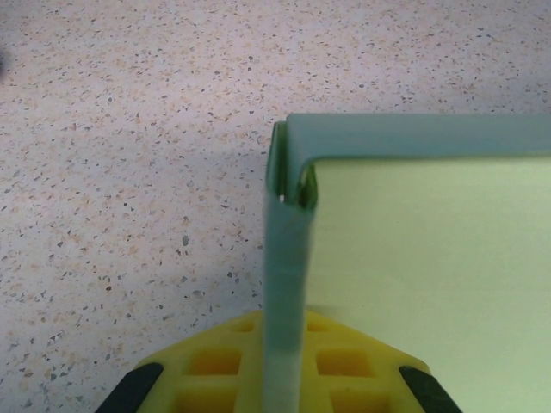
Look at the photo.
distance from pixel (3, 183) to pixel (122, 305) in m? -> 0.109 m.
What distance is there between pixel (489, 104) and pixel (449, 15) in m? -> 0.095 m.
Where along the depth axis is pixel (449, 15), counting from the camera in m? -> 0.253 m.
Is it the case that pixel (519, 309) is closer to the camera than pixel (489, 104)? -> Yes.
Which sits in front relative to the camera, pixel (3, 183) or pixel (122, 305)? -> Pixel (122, 305).
I'd like to know the distance between pixel (28, 155) and pixel (519, 309). I need it in m. -> 0.248 m.
